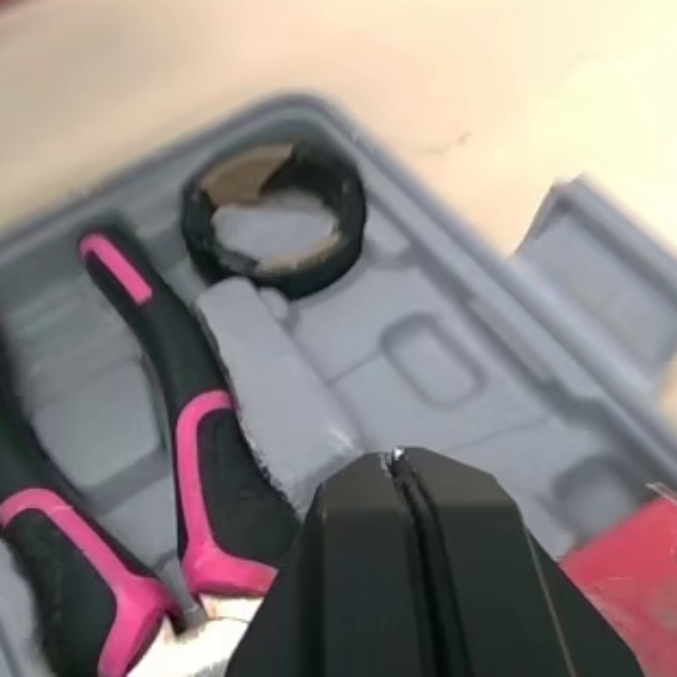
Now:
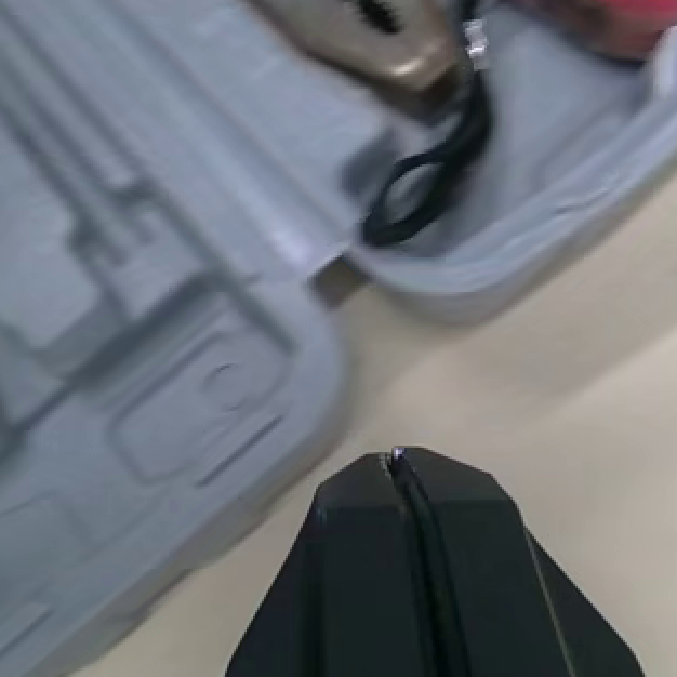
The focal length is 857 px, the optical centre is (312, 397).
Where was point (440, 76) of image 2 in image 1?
out of view
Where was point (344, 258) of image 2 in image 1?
out of view
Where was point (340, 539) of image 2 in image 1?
on the gripper
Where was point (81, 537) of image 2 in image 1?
out of view
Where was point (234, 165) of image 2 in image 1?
out of view
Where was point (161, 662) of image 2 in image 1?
out of view
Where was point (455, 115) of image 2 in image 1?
out of view
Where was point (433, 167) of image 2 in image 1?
out of view
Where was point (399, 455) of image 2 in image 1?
on the gripper
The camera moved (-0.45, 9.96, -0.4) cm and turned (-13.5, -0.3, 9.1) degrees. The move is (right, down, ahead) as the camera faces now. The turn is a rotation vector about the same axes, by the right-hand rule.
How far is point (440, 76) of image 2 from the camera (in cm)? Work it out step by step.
Match in image 1: out of view, so can't triangulate
Estimated depth: about 13.8 cm
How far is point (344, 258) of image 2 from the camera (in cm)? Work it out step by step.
Match in image 1: out of view, so can't triangulate
Estimated depth: about 13.4 cm
